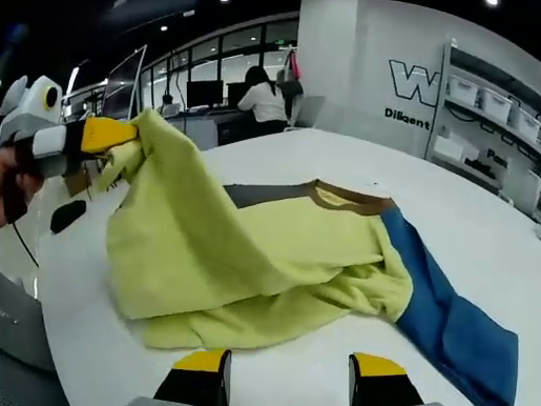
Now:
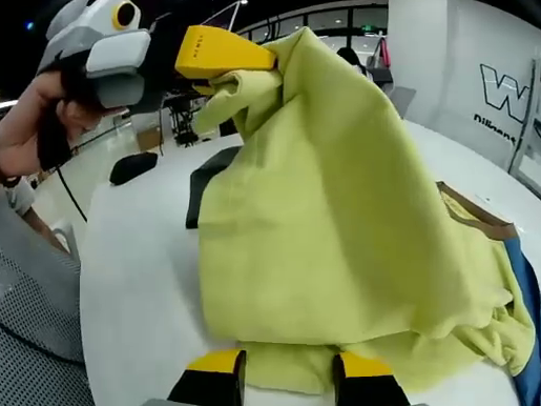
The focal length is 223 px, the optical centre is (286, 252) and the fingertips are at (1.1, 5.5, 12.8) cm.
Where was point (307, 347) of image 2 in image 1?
[187, 314]
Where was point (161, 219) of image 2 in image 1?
[92, 255]
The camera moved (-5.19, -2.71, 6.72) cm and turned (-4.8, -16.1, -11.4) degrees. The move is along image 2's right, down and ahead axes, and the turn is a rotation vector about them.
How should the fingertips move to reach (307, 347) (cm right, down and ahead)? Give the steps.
Match in image 1: (187, 314)
Lens distortion: significant, but it mostly cancels in the depth
Without the rotation = (187, 314) rotated by (4.8, 16.1, 11.4) degrees = (249, 277)
Parallax in y = 277 - 347 = -70 px
Pixels from centre = 277 - 252 = 25 px
Depth = (focal length * move down - pixels from centre * move ahead) / parallax = (223 * (-2.71) - 25 * 6.72) / (-70) = (-604.33 - 168) / (-70) = -772.33 / (-70) = 11.0 cm
Right of the camera: about 1.1 cm
Down from the camera: about 5.0 cm
From the fingertips = (right, down, depth) - fingertips = (1.1, 5.0, 11.0) - (1.1, 5.5, 12.8) = (0.0, -0.5, -1.8) cm
If I closed now, would that point be between the fingertips? yes
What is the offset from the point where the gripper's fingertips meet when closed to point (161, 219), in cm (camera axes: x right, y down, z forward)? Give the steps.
Match in image 1: (92, 255)
Lens distortion: too large to triangulate
Depth by eye: about 21.1 cm
Right of the camera: about -13.5 cm
Down from the camera: about -3.6 cm
From the fingertips = (right, down, depth) - fingertips = (-13.5, -3.6, 21.1) - (1.1, 5.5, 12.8) = (-14.6, -9.1, 8.3) cm
If I closed now, would that point be between the fingertips? no
